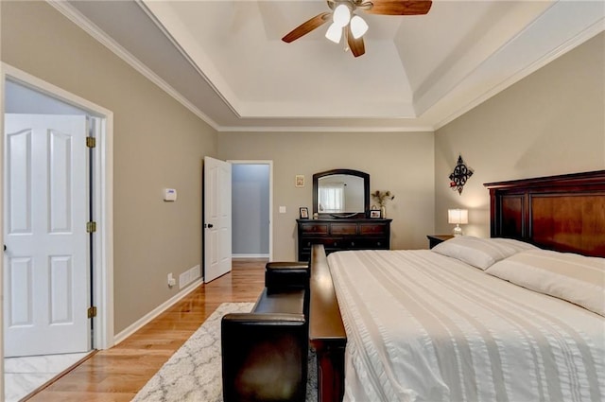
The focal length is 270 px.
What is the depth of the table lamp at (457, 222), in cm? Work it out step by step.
Edge pixels: (457, 208), (457, 235)
Physical span ≈ 36.7 cm
Span in the image = 235 - 208 = 27 px
Distance = focal length · physical span / span in the image = 270 · 36.7 / 27 = 367.0 cm
